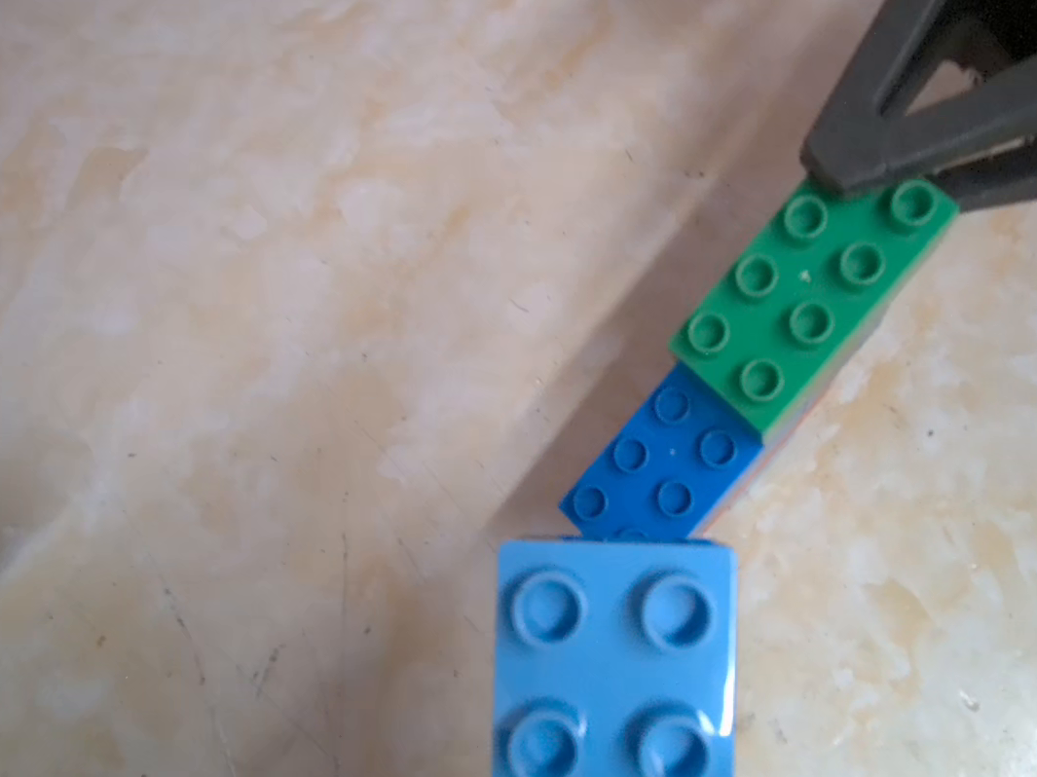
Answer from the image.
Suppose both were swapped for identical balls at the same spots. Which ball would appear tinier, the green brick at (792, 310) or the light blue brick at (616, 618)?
The green brick.
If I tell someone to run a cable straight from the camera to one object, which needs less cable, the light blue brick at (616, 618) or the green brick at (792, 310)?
The light blue brick.
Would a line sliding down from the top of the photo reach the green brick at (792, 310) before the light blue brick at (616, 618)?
Yes.
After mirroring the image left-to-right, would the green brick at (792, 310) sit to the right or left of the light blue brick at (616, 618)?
Left.
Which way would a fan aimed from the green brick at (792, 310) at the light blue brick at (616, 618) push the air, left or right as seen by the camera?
Left.
